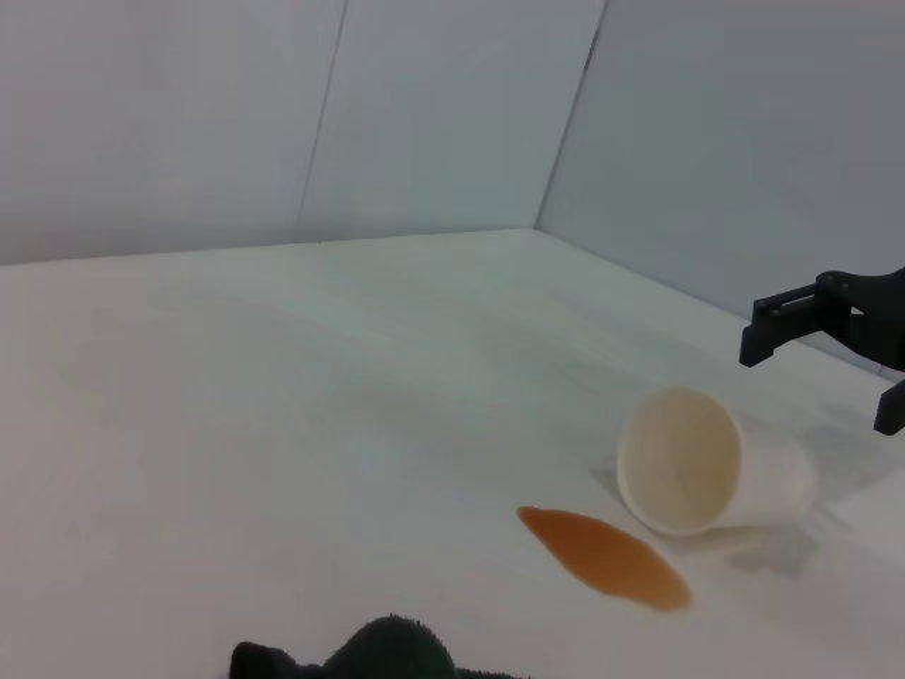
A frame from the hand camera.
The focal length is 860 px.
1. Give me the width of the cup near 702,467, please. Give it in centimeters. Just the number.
6.6
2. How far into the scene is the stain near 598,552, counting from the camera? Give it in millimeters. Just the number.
385
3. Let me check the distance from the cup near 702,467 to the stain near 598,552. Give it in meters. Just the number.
0.085
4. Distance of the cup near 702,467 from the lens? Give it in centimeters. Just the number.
43.6
